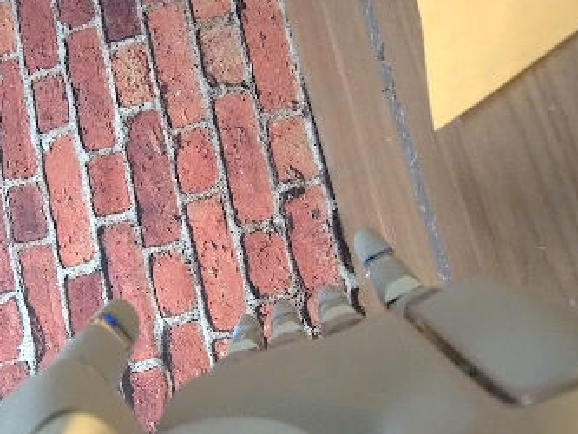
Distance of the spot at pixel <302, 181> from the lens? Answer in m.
about 0.565 metres
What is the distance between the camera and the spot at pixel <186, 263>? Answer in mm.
about 540 millimetres
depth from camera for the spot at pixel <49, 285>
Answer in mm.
about 532 millimetres
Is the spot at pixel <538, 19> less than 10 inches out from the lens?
yes
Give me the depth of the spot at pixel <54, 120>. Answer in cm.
about 57.0 centimetres
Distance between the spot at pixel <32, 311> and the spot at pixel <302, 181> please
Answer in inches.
about 17.4 inches
